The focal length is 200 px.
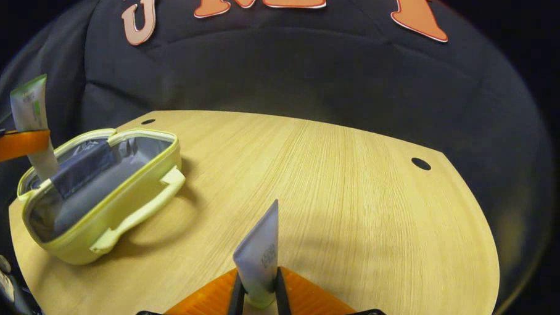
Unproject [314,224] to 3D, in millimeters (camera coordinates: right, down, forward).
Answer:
(45, 94, 232)

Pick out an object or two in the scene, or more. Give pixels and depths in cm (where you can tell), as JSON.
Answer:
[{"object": "grey-white tube", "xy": [262, 249]}, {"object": "wooden table", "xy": [353, 206], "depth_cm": 26.3}]

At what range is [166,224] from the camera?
0.216m

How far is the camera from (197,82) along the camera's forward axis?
57.2 cm

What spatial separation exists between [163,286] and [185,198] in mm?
153

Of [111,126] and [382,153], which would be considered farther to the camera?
[111,126]

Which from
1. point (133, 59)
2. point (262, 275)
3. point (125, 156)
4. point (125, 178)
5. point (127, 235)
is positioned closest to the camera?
point (262, 275)

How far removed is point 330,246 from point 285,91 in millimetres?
458

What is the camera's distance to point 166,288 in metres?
0.135

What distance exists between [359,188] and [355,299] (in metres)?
0.196

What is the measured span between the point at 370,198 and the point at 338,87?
13.17 inches

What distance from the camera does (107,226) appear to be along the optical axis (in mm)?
143

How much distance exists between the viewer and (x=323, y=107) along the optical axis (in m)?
0.522

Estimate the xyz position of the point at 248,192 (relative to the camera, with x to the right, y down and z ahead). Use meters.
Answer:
(-0.046, 0.057, 0.284)

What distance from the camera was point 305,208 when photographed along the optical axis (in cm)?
25.8

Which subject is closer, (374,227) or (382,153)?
(374,227)

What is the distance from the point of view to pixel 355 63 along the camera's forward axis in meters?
0.410

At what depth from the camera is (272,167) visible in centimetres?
34.4
